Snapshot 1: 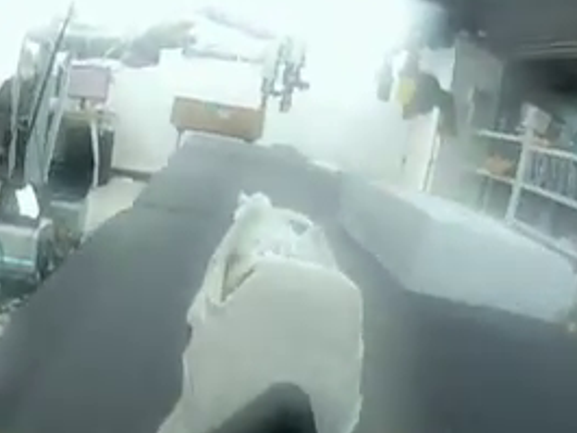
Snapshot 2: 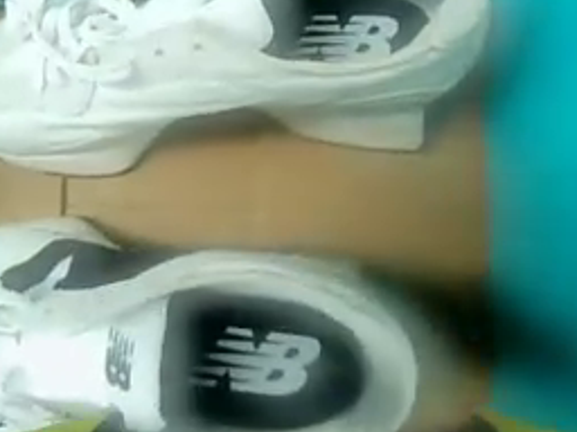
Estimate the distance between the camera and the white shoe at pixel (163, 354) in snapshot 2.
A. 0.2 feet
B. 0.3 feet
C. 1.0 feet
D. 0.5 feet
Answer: D
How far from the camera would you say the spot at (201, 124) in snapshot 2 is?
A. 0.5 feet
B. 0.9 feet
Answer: B
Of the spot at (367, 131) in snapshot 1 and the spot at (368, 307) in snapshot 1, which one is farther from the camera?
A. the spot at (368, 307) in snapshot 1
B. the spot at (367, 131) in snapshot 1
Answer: B
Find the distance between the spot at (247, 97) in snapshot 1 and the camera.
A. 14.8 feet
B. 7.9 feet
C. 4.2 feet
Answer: A
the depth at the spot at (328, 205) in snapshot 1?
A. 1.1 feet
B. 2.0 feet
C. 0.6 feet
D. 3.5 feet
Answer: D
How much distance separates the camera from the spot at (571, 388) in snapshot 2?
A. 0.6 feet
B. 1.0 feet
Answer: A
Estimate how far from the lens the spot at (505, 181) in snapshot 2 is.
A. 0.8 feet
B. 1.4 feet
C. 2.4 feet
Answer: A
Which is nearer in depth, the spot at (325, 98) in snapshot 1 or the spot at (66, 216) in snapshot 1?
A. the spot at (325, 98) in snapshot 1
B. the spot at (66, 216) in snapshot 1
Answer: B
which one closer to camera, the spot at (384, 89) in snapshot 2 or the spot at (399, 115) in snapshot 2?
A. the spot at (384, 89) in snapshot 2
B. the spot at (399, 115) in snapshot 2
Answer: A
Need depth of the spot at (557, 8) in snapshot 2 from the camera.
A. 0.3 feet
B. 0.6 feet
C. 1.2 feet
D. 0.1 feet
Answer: B
